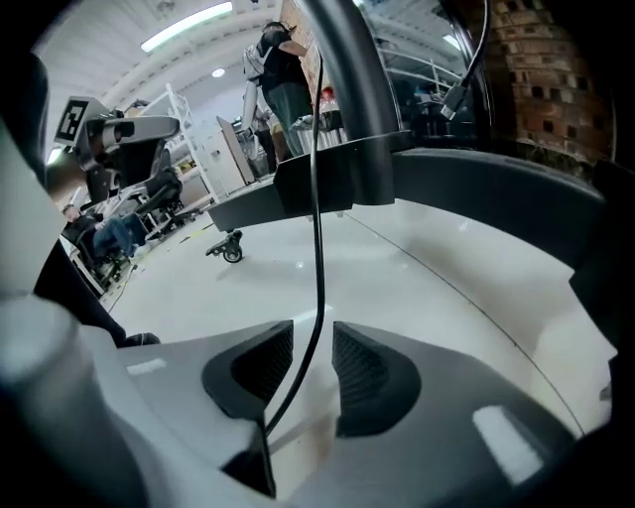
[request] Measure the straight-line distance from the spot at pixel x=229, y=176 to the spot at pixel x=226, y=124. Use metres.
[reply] 1.1 m
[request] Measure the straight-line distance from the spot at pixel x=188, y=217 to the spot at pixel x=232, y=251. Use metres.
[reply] 1.7 m
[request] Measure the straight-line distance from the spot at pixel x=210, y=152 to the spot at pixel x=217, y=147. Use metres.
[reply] 0.2 m
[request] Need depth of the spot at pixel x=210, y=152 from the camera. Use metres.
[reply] 2.4 m
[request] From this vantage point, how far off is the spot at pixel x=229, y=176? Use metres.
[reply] 2.7 m
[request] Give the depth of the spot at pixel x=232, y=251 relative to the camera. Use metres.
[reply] 0.3 m
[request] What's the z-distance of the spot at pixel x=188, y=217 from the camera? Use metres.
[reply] 1.4 m
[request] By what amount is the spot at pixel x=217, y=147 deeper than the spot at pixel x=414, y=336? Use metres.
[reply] 2.3 m
